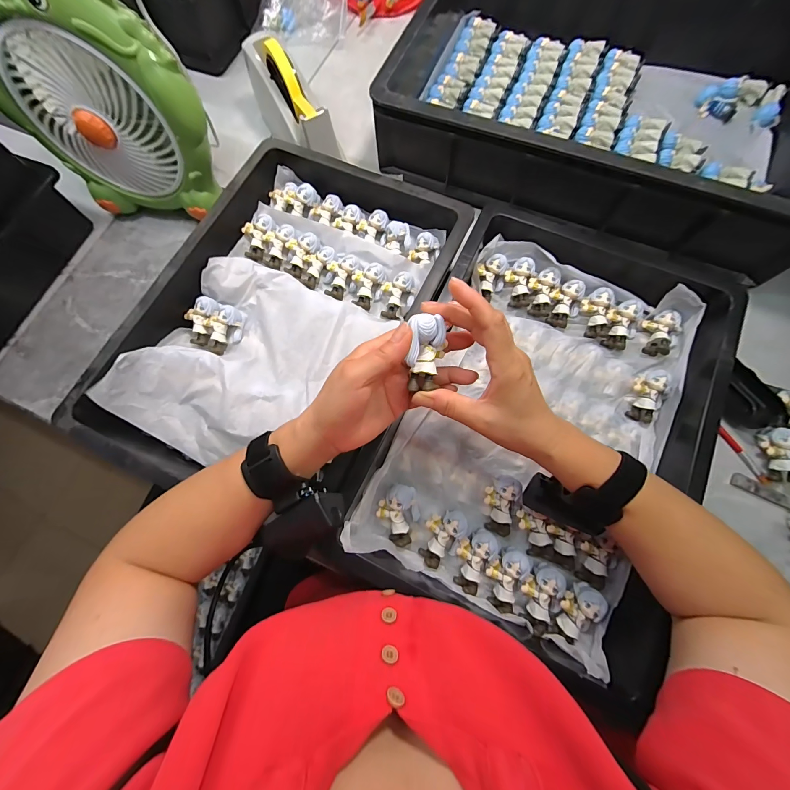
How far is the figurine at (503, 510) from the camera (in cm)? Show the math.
Edge pixels: (508, 476), (491, 531)
True size ≈ 6.5 cm
Size in the image = √((508 - 491)² + (531 - 476)²) = 58 px
Focal length ≈ 330 px
Distance = focal length · true size / size in the image = 330 · 6.5 / 58 = 37.0 cm
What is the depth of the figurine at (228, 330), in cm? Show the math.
Edge pixels: (230, 305), (220, 355)
True size ≈ 6.7 cm
Size in the image = √((230 - 220)² + (355 - 305)²) = 51 px
Distance = focal length · true size / size in the image = 330 · 6.7 / 51 = 43.4 cm
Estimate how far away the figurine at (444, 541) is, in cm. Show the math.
Edge pixels: (463, 515), (424, 563)
True size ≈ 6.7 cm
Size in the image = √((463 - 424)² + (563 - 515)²) = 62 px
Distance = focal length · true size / size in the image = 330 · 6.7 / 62 = 35.7 cm
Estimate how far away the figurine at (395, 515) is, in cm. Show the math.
Edge pixels: (397, 484), (397, 546)
True size ≈ 6.7 cm
Size in the image = 546 - 484 = 62 px
Distance = focal length · true size / size in the image = 330 · 6.7 / 62 = 35.7 cm
